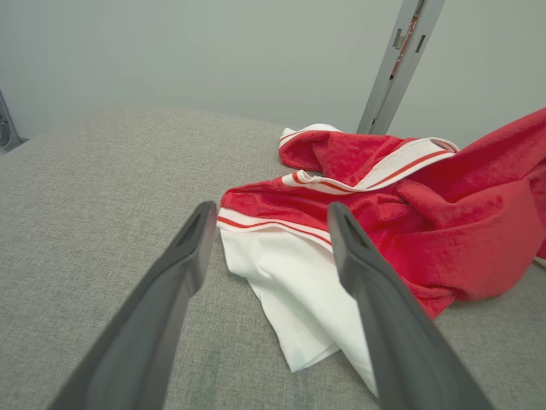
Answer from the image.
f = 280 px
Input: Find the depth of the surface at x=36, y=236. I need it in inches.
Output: Maybe 7.8 in.
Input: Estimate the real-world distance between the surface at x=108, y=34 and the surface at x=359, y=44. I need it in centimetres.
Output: I get 57.0 cm.
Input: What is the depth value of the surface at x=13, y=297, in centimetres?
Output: The surface at x=13, y=297 sits about 16.3 cm away.
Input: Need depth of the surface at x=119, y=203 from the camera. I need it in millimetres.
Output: It's 233 mm away.
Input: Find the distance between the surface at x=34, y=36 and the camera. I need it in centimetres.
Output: Roughly 60.4 cm from the viewpoint.
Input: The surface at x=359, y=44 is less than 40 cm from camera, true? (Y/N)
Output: N
